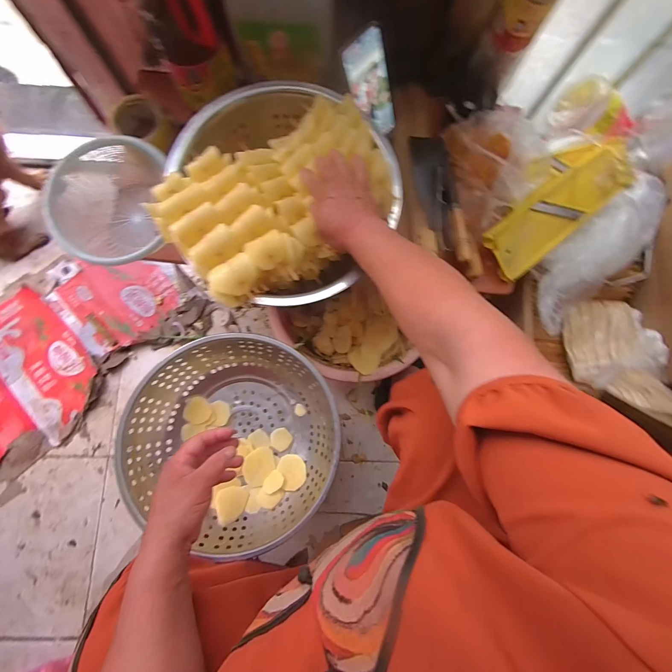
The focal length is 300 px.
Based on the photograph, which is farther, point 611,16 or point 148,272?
point 148,272

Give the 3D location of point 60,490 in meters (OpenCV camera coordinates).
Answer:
(-0.654, 0.367, 0.723)

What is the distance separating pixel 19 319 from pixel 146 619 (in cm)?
86.7

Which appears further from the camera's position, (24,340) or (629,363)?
(24,340)

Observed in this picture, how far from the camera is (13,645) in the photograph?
663 mm

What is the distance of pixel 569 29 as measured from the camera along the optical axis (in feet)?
1.817

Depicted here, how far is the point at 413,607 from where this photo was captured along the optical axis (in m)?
0.203

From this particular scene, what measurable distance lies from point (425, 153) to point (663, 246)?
0.543 meters

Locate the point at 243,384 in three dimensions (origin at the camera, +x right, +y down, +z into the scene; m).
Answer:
(-0.178, 0.094, 0.587)

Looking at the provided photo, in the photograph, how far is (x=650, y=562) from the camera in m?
0.137

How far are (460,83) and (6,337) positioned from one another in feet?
3.868

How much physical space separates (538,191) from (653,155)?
0.467 metres

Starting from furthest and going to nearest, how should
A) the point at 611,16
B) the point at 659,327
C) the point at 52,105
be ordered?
1. the point at 52,105
2. the point at 659,327
3. the point at 611,16

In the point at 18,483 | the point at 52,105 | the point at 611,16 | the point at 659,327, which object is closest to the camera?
the point at 611,16

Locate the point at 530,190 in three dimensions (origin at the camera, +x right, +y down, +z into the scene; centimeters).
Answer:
(34.0, -25.4, 53.0)

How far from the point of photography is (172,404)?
0.532 m

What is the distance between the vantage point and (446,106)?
59.4 centimetres

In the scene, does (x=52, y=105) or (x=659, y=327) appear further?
(x=52, y=105)

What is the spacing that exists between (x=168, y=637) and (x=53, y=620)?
709 mm

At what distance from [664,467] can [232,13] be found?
0.712 metres

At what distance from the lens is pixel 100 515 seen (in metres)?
0.728

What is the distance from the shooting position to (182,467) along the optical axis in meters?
0.350

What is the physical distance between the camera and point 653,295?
645 mm
